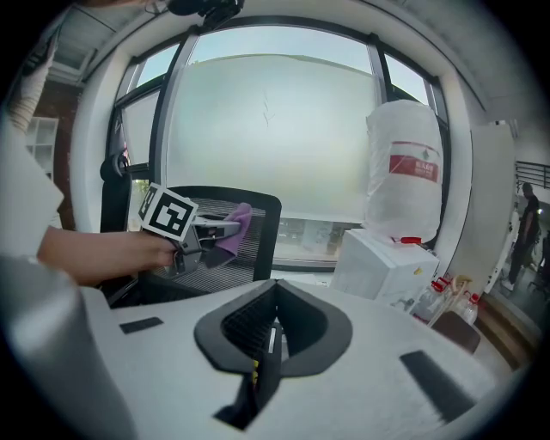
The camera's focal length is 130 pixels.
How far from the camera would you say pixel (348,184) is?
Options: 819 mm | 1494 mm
819 mm
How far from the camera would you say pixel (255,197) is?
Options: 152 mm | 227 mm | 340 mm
340 mm
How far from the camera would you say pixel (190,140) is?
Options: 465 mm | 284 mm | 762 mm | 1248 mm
762 mm
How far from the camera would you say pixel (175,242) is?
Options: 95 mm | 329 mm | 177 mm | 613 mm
177 mm
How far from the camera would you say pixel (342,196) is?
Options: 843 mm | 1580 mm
843 mm
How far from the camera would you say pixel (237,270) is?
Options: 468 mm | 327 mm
327 mm
